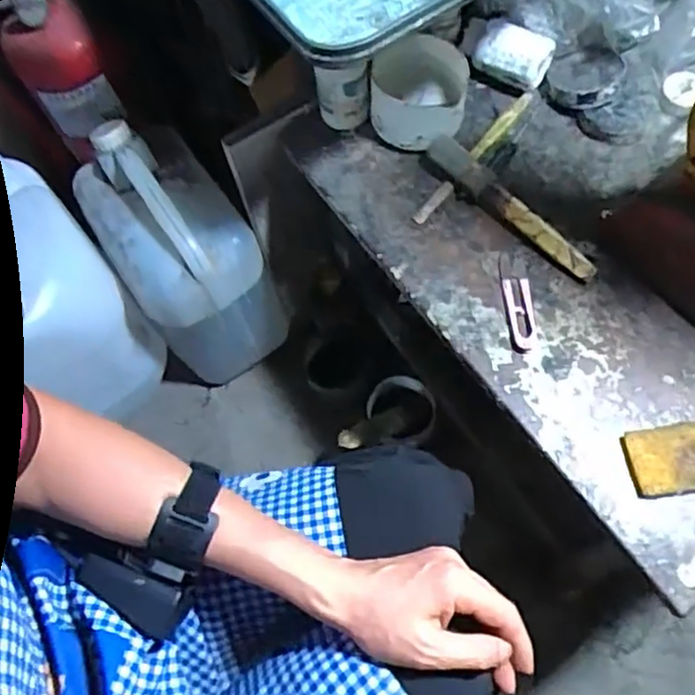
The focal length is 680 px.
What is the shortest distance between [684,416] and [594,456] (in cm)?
8.3

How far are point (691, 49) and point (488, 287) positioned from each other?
32.4 centimetres

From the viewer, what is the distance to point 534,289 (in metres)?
0.59

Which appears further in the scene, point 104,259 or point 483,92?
point 104,259

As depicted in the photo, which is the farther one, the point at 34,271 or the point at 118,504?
the point at 34,271

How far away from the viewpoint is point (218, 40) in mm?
586

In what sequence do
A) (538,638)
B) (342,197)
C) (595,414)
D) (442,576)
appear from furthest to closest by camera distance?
1. (538,638)
2. (342,197)
3. (595,414)
4. (442,576)

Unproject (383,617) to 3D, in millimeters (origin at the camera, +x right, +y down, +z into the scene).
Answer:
(21, 155, 391)

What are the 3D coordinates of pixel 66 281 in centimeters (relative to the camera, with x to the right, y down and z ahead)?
(-32.3, -7.6, 78.2)

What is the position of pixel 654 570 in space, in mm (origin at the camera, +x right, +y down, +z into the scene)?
(226, 164, 500)

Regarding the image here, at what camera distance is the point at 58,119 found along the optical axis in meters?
0.82

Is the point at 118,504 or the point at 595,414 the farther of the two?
the point at 595,414

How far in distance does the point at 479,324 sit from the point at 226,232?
0.31m

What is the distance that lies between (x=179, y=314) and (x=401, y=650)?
0.49 meters

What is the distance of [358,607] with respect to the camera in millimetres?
397

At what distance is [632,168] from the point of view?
2.145 ft

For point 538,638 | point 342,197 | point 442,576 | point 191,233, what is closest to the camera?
point 442,576

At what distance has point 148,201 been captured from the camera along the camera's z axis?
734 millimetres

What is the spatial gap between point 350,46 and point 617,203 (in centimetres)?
28.2

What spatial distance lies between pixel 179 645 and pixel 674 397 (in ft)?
1.38

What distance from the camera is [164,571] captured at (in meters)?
0.42

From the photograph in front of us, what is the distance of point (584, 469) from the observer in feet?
1.73

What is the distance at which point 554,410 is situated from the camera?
0.55 meters
